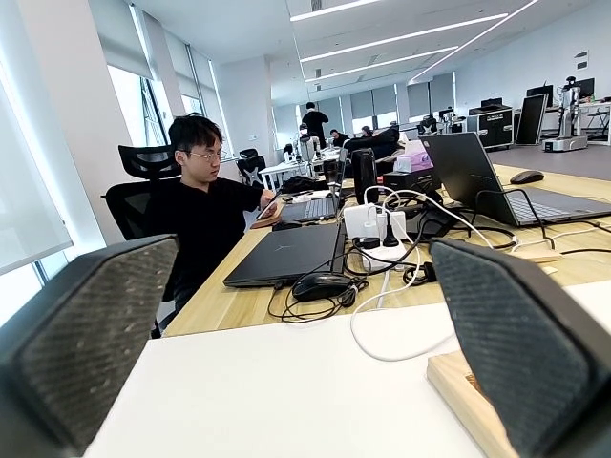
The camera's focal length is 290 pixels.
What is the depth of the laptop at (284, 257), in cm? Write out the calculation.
True size ≈ 26.6 cm
Endpoints: (238, 265), (343, 247)
Size in pixels = √((343 - 238)² + (265 - 247)²) = 107 px
Distance = focal length · true size / size in pixels = 290 · 26.6 / 107 = 72.1 cm
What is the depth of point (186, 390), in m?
0.370
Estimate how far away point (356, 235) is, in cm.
69.8
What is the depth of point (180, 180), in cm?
123.2
